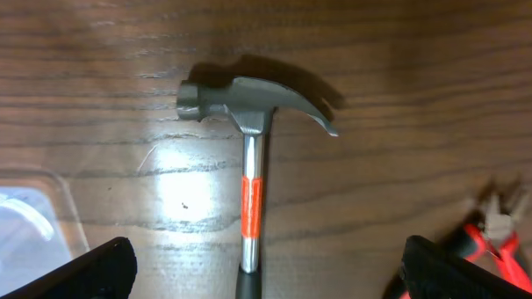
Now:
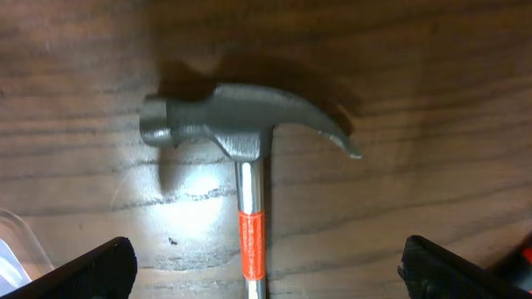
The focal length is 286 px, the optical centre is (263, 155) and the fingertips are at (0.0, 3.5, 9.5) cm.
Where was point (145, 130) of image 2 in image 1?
[179, 106]
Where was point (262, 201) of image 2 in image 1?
[261, 169]
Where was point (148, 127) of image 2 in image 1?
[182, 104]
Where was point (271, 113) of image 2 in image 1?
[273, 98]
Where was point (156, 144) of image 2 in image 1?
[186, 118]
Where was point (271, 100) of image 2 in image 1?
[274, 90]
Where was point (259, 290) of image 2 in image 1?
[253, 249]
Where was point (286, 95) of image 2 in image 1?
[285, 87]
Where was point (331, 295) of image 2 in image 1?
[312, 262]
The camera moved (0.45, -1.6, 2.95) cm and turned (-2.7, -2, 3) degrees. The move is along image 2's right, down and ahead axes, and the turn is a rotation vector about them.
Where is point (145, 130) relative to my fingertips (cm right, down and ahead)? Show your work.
Match in image 1: (179, 106)
Lens distortion: small
Corrected for the turn = (179, 106) rotated by (2.7, 2, -3) degrees = (186, 97)
Parallax in x = 186 − 145 = 41 px
Pixels from centre = 186 − 263 = -77 px
Depth = (focal length × move right − pixels from centre × move ahead) ÷ parallax = (286 × 0.45 − (-77) × 2.95) ÷ 41 = (128.7 − (-227.15)) ÷ 41 = 355.85 ÷ 41 = 8.7 cm
Right of the camera = (x − centre x) × depth ÷ focal length = (145 − 263) × 8.7 ÷ 286 = -3.6 cm
Down from the camera = (y − centre y) × depth ÷ focal length = (130 − 155) × 8.7 ÷ 286 = -0.8 cm
Offset = (right, down, depth) − fingertips = (-3.6, -0.8, 8.7) − (0.0, 3.5, 9.5) = (-3.6, -4.3, -0.8) cm
Would closing now pinch that exact spot? no
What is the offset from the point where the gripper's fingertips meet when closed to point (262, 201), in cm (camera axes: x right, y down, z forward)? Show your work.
Match in image 1: (261, 169)
Lens distortion: small
Corrected for the turn = (261, 169) rotated by (2.7, 2, -3) degrees = (271, 155)
Parallax in y = 155 − 201 = -46 px
Pixels from centre = 155 − 155 = 0 px
Depth = (focal length × move down − pixels from centre × move ahead) ÷ parallax = (286 × (-1.6) − 0 × 2.95) ÷ (-46) = (-457.6 − 0) ÷ (-46) = -457.6 ÷ (-46) = 9.9 cm
Right of the camera = (x − centre x) × depth ÷ focal length = (262 − 263) × 9.9 ÷ 286 = 0.0 cm
Down from the camera = (y − centre y) × depth ÷ focal length = (201 − 155) × 9.9 ÷ 286 = 1.6 cm
Offset = (right, down, depth) − fingertips = (0.0, 1.6, 9.9) − (0.0, 3.5, 9.5) = (0.0, -1.9, 0.4) cm
Would closing now pinch that exact spot? maybe
